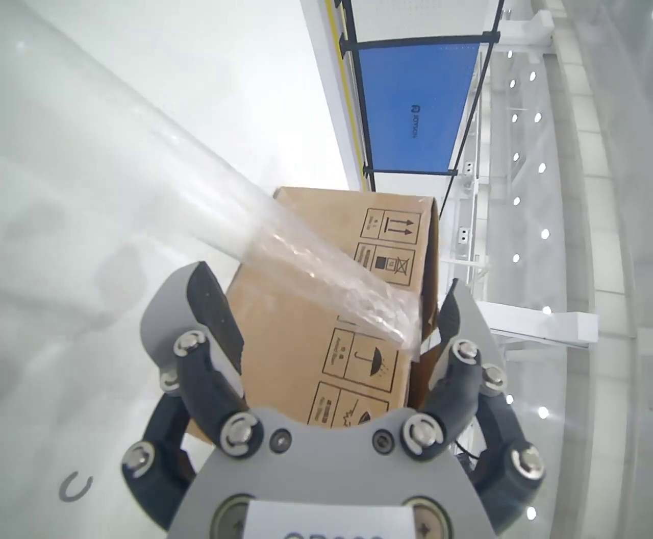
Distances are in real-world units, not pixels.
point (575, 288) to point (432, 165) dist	6.58 m
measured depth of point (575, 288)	6.26 m
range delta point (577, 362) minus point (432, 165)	3.44 m
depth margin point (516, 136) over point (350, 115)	4.32 m
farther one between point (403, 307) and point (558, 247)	point (558, 247)
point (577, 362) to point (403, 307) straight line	9.62 m
